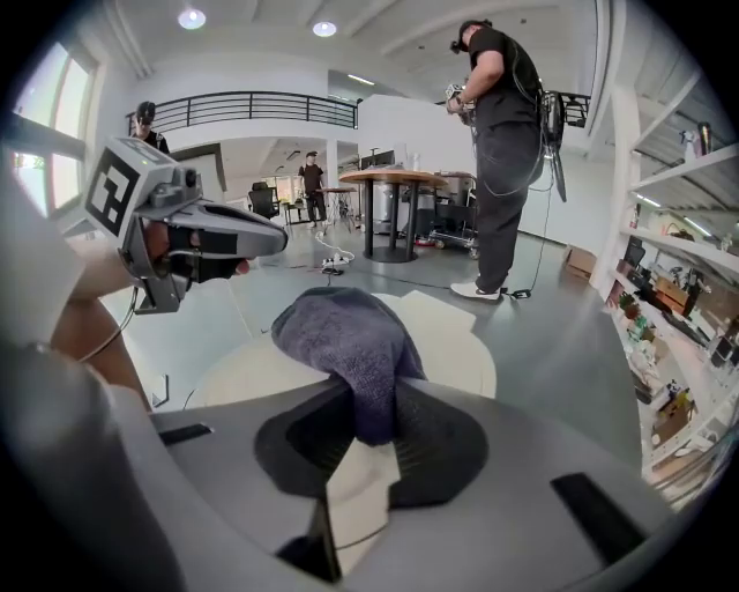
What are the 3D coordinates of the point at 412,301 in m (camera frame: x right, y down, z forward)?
(0.062, 0.016, 0.254)

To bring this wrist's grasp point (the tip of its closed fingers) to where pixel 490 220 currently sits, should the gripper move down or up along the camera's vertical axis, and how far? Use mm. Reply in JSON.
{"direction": "up", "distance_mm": 399}

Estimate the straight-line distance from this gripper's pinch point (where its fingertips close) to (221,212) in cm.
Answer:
20.6

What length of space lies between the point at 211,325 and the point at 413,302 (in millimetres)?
1090

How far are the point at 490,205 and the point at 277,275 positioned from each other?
151.5 centimetres

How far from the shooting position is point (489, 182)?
0.640m

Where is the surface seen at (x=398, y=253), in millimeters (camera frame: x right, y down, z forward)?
(288, -382, 1776)

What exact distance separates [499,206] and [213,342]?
59.63 inches

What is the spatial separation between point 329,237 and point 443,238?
1.656m

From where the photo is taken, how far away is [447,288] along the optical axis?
3.695ft

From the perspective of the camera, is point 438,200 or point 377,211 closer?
point 438,200

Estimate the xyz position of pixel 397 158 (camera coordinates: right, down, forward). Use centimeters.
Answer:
(56.5, -280.5, 317.7)

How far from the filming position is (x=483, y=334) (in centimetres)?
73.5

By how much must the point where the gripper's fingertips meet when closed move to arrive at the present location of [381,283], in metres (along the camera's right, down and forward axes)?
(0.077, -0.098, 1.074)

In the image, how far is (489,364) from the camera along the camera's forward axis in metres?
0.146

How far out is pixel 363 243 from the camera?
216.4cm

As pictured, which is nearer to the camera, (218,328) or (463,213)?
(218,328)

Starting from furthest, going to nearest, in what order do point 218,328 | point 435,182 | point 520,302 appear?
1. point 435,182
2. point 520,302
3. point 218,328

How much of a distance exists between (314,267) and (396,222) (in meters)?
1.017

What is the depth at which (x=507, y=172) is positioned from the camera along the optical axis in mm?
569

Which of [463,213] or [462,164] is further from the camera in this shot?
[462,164]

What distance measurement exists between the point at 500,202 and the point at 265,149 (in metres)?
6.376

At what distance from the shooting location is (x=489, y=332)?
2.444 feet

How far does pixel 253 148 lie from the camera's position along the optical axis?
11.907 ft

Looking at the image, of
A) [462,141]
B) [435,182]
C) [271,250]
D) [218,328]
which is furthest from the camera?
[462,141]

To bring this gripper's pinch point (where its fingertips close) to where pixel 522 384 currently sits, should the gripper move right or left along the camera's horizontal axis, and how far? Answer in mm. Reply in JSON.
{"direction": "right", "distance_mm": 574}

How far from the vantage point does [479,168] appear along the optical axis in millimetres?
653
